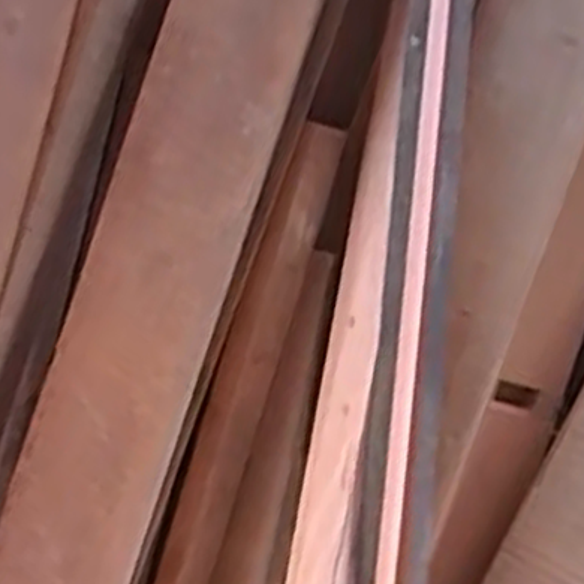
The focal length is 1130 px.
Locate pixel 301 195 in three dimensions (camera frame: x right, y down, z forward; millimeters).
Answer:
(8, -79, 922)

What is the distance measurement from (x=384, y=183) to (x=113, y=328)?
9.40 inches

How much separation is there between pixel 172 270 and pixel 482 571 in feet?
1.41

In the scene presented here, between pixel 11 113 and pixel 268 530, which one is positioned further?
pixel 268 530

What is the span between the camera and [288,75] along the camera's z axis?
2.793 feet

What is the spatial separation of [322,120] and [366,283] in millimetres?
137

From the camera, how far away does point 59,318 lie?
876 millimetres

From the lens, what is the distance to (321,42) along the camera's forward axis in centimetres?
86.2

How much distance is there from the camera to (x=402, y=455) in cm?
88.2

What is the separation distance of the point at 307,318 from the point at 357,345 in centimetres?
5.0

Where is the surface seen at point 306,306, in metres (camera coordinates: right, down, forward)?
(0.012, 0.012, 0.939)

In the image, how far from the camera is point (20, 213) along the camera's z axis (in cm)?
86.2

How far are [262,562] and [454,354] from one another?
238mm

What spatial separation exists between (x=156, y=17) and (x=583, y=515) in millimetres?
558

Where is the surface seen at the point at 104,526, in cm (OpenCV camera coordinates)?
(-14.7, 18.4, 87.4)

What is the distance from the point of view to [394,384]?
0.88 meters

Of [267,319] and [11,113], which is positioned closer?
[11,113]

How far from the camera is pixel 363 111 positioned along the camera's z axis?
2.915 ft

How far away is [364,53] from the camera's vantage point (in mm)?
874

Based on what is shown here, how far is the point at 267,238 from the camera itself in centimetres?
94.2
